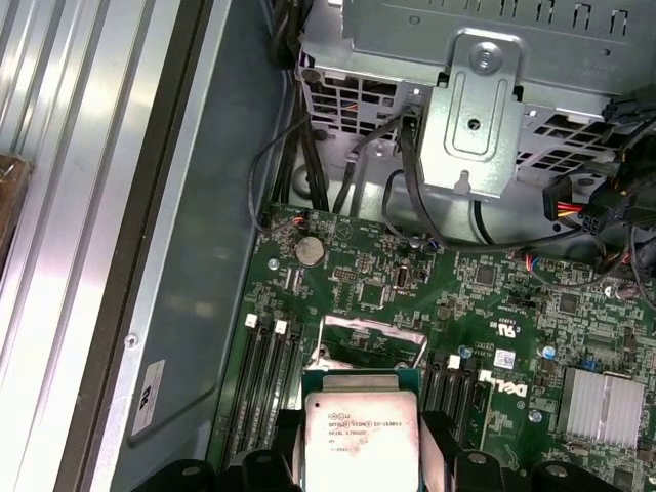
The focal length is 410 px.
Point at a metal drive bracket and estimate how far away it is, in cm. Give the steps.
Position in the image: (473, 118)
Opposite edges: (461, 193), (485, 37)
Span in the image = sqrt((485 - 461)^2 + (193 - 37)^2) = 158 px
True span ≈ 8.5 cm
Depth = focal length * true span / span in the image = 410 * 8.5 / 158 = 22.1 cm
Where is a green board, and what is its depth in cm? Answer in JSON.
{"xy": [479, 304], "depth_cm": 27.8}
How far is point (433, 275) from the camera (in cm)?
28.2
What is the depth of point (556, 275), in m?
0.277
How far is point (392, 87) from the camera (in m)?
0.224
